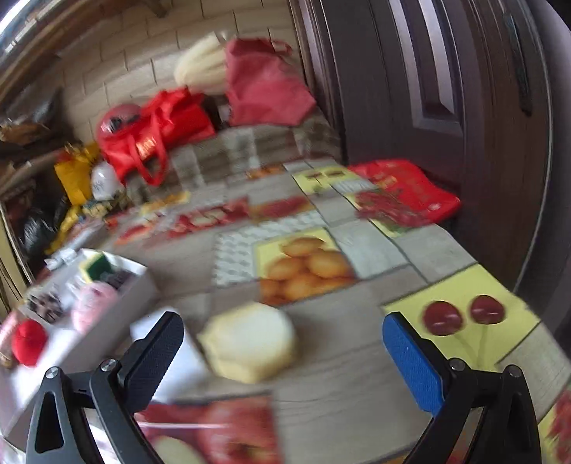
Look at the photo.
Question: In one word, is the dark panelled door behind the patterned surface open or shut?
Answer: Shut

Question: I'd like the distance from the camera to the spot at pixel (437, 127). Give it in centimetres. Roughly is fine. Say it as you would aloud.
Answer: Fifty centimetres

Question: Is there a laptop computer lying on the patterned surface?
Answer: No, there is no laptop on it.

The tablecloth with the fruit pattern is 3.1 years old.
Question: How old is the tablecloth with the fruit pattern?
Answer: 3.1 years old

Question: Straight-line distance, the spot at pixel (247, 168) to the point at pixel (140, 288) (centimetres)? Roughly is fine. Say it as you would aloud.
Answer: Fifty-seven centimetres

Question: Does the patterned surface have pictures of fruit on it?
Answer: Yes, it shows printed fruit.

